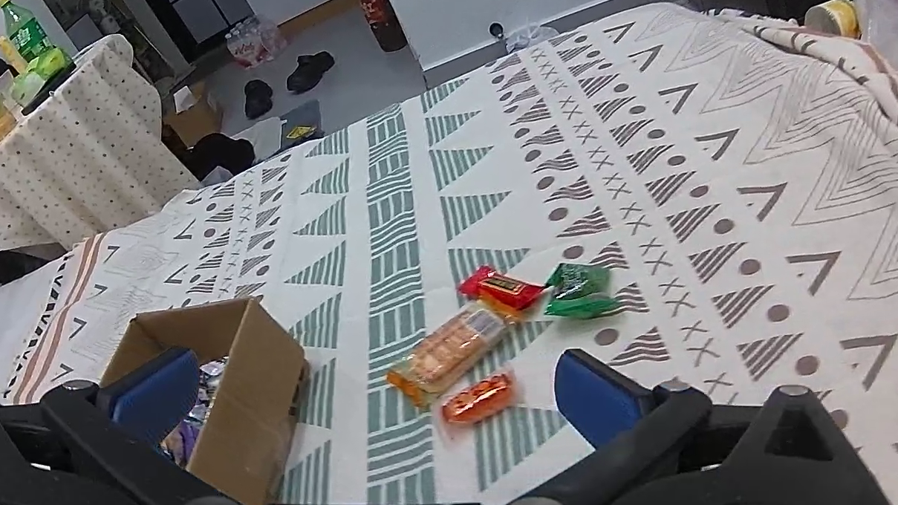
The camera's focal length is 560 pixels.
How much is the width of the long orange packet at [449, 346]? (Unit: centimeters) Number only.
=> 3.9
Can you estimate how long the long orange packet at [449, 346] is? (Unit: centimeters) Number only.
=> 9.1
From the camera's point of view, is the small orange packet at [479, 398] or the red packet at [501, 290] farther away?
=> red packet
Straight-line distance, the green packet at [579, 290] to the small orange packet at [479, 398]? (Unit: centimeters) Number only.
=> 10.4
